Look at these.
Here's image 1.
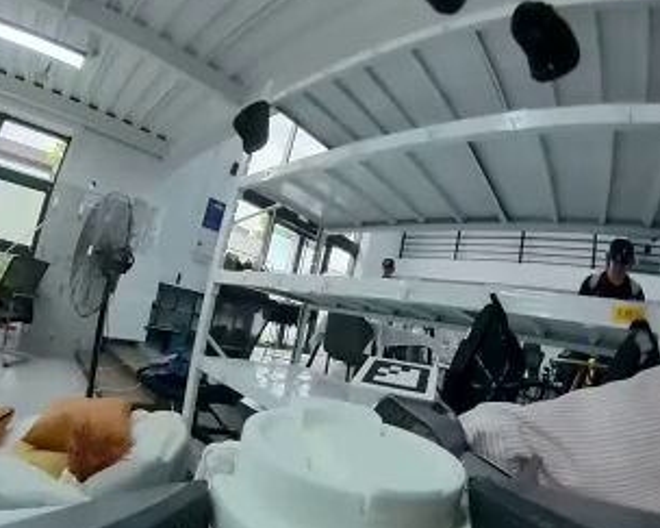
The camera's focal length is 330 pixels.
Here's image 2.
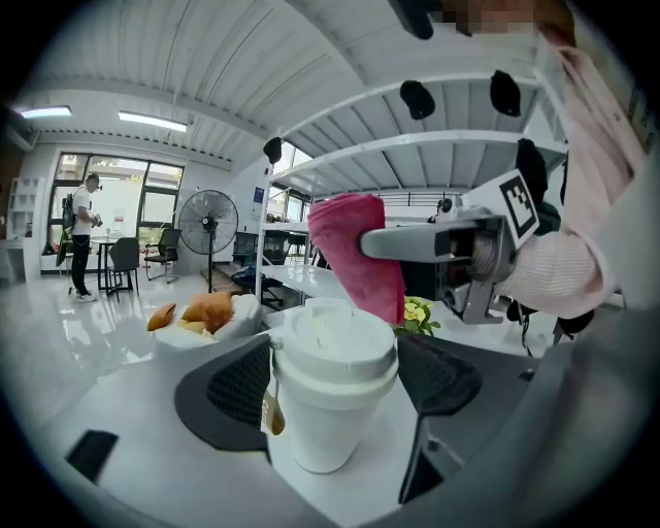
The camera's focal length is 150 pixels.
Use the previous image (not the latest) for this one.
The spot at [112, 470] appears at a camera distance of seventy centimetres.
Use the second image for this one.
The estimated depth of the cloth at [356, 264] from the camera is fourteen centimetres.
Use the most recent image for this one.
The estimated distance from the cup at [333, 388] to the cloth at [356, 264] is ten centimetres.
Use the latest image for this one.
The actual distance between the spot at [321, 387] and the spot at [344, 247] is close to ten centimetres.
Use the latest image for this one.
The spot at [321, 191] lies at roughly one hundred thirty-eight centimetres from the camera.
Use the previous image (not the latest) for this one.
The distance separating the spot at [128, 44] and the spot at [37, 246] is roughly two hundred two centimetres.
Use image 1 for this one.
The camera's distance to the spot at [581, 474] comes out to sixteen centimetres.
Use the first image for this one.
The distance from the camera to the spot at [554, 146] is sixty-eight centimetres.
